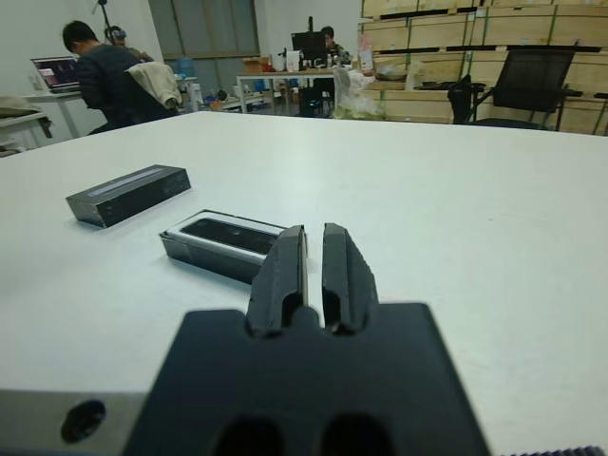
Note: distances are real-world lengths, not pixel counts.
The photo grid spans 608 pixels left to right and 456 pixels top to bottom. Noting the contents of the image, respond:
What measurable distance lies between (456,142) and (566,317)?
1.329 feet

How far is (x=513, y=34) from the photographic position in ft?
7.329

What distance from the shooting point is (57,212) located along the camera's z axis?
0.323 meters

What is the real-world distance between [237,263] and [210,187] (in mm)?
208

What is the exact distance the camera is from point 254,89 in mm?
4608

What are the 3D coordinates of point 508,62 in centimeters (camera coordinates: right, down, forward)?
(144.2, -134.5, 205.3)

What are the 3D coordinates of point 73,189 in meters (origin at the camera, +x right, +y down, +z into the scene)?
(-0.331, -0.075, 0.383)

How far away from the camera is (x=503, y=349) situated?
0.488ft

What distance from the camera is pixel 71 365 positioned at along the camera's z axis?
0.151m

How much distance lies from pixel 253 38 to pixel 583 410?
5.865 meters

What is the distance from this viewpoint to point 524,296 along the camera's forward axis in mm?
180

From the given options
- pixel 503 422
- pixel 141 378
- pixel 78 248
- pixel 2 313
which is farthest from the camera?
pixel 78 248

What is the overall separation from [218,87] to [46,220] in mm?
5030

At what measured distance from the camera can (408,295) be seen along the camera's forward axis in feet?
0.610

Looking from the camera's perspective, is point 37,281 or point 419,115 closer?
point 37,281

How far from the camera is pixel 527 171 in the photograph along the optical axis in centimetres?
36.0

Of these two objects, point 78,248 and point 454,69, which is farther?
point 454,69

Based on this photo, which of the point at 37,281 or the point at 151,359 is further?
the point at 37,281

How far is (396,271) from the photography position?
8.17 inches

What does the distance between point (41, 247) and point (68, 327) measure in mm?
139

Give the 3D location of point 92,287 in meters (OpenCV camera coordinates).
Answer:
(-0.164, 0.032, 0.207)

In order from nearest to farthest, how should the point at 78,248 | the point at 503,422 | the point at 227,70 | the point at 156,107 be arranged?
the point at 503,422 < the point at 78,248 < the point at 156,107 < the point at 227,70

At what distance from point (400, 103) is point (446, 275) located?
2915 millimetres
